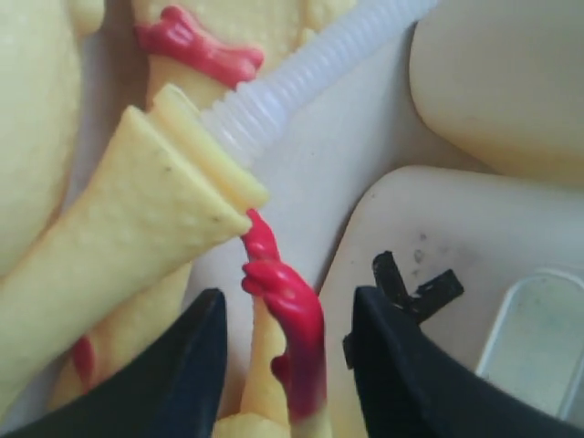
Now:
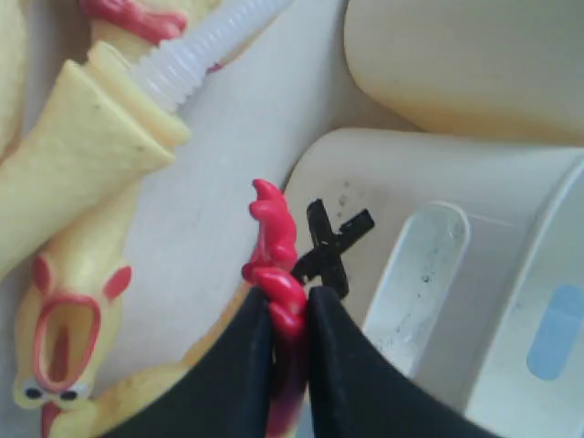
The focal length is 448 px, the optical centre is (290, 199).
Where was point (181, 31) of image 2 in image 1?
[257, 69]
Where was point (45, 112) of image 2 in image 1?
[99, 173]
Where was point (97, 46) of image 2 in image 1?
[164, 90]
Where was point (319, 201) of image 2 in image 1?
[388, 253]
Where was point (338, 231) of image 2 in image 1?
[414, 293]
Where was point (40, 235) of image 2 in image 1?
[87, 321]
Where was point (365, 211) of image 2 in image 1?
[450, 272]
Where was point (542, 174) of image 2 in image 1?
out of view
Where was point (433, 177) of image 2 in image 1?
[537, 234]
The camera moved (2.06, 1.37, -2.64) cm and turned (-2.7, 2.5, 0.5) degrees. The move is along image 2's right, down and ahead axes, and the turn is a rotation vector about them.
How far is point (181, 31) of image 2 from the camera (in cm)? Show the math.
Match in image 1: (257, 69)
Lens distortion: small
Without the rotation = (257, 69) rotated by (2.7, -2.5, -0.5) degrees = (235, 46)
Disparity in x = 235 - 181 = 54 px
Pixels from centre = 235 - 290 = -55 px
Depth = (focal length * move right - pixels from centre * move ahead) / disparity = (448 * 2.06 - (-55) * (-2.64)) / 54 = (922.88 - 145.2) / 54 = 777.68 / 54 = 14.4 cm
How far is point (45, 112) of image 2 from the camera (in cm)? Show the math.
Match in image 1: (99, 173)
Lens distortion: small
Without the rotation = (99, 173) rotated by (2.7, -2.5, -0.5) degrees = (74, 153)
Disparity in y = 153 - 112 = 41 px
Pixels from centre = 153 - 199 = -46 px
Depth = (focal length * move down - pixels from centre * move ahead) / disparity = (448 * 1.37 - (-46) * (-2.64)) / 41 = (613.76 - 121.44) / 41 = 492.32 / 41 = 12.0 cm
